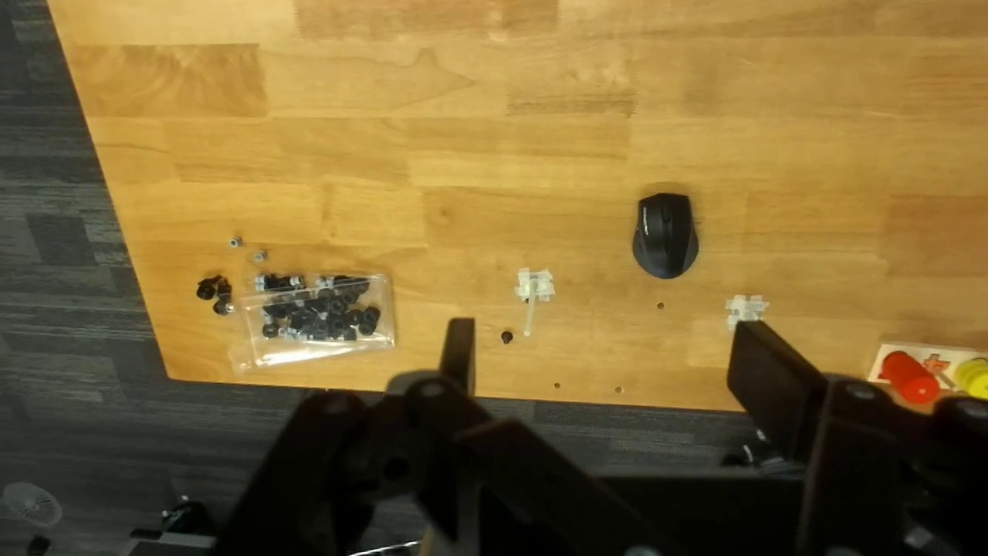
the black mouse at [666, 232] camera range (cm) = 62.7
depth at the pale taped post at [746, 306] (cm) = 67.7
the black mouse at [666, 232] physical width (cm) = 6.9
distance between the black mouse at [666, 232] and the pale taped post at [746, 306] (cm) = 14.7
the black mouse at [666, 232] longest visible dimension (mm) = 98
